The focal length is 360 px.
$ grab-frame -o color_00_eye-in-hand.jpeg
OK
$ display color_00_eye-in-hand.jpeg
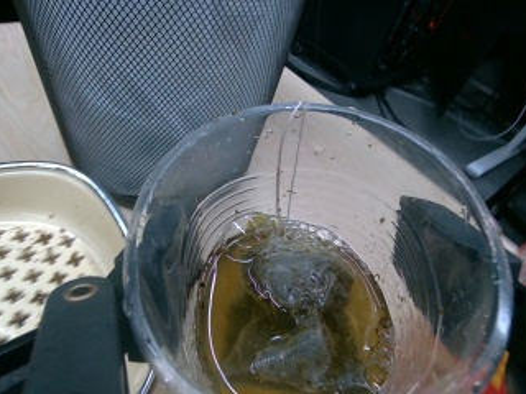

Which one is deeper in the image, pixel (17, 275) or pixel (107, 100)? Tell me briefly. Pixel (107, 100).
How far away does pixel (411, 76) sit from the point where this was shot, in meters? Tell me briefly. 2.02 meters from the camera.
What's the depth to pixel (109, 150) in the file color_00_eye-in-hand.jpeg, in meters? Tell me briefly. 0.29 meters or so.
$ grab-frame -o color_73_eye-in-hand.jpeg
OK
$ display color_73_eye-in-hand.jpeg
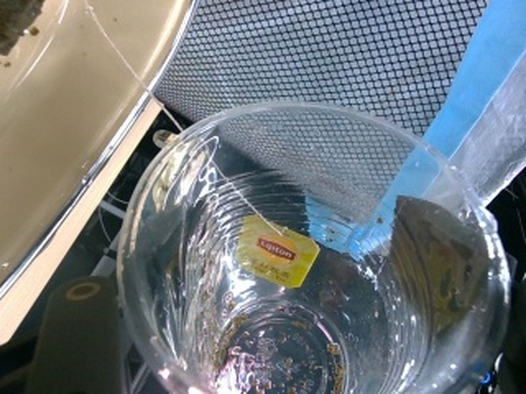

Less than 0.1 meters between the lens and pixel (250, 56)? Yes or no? no
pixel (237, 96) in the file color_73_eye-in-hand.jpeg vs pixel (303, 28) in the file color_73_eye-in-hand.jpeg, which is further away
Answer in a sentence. Pixel (237, 96) in the file color_73_eye-in-hand.jpeg sits farther back.
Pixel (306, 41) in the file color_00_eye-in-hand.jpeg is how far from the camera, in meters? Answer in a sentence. It's about 1.82 meters away.
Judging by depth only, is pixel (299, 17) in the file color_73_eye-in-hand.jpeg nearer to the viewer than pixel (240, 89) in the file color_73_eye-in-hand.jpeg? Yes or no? yes
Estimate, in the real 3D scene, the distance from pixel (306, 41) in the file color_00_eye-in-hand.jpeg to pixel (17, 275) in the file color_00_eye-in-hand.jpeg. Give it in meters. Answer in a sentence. That's roughly 1.88 meters.
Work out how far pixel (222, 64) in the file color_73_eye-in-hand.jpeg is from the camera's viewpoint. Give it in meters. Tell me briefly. About 0.20 meters from the camera.
